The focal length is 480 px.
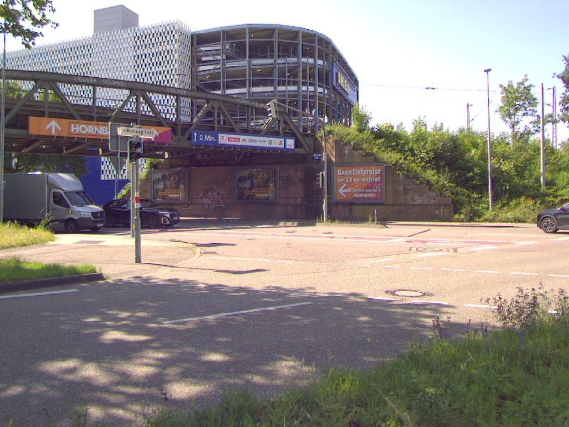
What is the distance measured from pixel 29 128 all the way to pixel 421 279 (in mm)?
24490

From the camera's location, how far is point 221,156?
42569 mm

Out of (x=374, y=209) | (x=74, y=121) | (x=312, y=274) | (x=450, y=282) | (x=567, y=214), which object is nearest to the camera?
(x=450, y=282)

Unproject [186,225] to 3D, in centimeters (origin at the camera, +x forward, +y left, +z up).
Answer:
(2619, 540, -62)

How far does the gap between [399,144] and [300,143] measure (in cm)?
792

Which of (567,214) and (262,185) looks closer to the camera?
(567,214)

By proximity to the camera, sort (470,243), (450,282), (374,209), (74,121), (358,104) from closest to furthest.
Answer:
(450,282)
(470,243)
(74,121)
(374,209)
(358,104)

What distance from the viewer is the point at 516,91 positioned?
45.8 metres

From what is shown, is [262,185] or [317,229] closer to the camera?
[317,229]

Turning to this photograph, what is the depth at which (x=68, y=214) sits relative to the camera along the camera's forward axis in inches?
917

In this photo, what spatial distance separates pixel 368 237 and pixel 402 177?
18536mm

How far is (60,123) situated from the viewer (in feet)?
89.0

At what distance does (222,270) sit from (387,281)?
3520 mm

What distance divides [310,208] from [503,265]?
2695 cm

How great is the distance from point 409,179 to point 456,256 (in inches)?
930

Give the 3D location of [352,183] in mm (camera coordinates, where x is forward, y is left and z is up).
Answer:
(37607, -5028, 2173)

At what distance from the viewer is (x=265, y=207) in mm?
39807

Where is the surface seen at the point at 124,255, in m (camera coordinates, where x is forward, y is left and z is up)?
(12.97, 4.41, -1.12)

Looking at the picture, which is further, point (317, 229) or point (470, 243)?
point (317, 229)

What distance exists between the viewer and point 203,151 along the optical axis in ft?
136

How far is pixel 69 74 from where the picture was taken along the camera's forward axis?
27732 mm

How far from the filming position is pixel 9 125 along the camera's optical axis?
25.8 meters

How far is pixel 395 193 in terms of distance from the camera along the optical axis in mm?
37021
